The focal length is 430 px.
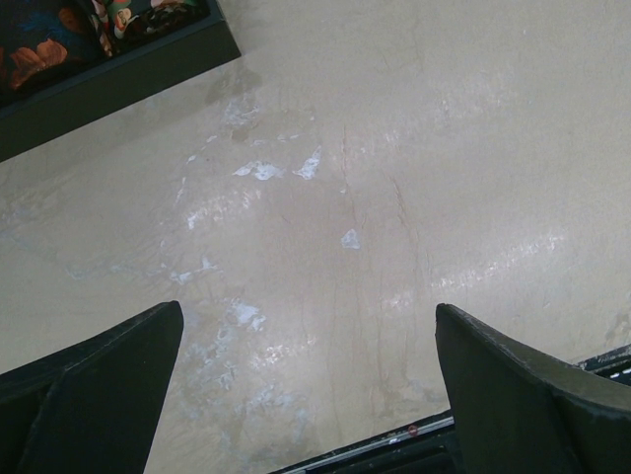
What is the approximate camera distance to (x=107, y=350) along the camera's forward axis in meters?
0.10

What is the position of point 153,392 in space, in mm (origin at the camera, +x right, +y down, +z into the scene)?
(-46, 45, 123)

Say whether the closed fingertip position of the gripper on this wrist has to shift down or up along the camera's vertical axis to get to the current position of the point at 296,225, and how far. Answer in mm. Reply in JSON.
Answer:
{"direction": "up", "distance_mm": 35}

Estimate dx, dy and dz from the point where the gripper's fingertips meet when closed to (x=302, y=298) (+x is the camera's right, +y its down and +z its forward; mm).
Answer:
(-8, 28, 222)

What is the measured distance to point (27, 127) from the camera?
30.3cm

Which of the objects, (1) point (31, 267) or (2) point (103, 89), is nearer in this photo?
(2) point (103, 89)

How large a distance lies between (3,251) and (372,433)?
1.168ft

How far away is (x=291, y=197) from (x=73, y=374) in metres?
0.28

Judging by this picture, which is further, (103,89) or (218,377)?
(218,377)

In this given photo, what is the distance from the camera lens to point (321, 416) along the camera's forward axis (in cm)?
38.5

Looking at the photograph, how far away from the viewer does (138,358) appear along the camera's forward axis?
11.4cm

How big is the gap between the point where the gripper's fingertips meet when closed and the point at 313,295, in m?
0.22

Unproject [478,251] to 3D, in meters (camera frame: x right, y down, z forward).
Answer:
(0.143, 0.013, 0.368)

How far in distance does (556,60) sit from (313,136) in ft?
0.70

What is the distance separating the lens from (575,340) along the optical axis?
1.251ft

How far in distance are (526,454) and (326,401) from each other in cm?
32.3

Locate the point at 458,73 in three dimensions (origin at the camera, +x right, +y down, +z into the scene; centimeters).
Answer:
(11.9, -13.5, 34.9)

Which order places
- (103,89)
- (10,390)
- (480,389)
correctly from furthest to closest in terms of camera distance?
(103,89)
(480,389)
(10,390)

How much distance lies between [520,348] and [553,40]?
34.9cm

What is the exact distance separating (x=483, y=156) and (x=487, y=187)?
26 mm

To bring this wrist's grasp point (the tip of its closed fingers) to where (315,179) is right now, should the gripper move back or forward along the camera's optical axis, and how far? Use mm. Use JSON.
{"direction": "forward", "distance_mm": 209}

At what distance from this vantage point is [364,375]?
38.1cm

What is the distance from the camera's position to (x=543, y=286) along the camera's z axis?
0.37 m

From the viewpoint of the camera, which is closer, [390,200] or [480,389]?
[480,389]

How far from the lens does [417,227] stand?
0.36 m

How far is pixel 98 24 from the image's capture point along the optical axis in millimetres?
270

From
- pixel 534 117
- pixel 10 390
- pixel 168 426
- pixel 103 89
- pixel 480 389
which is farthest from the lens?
pixel 168 426
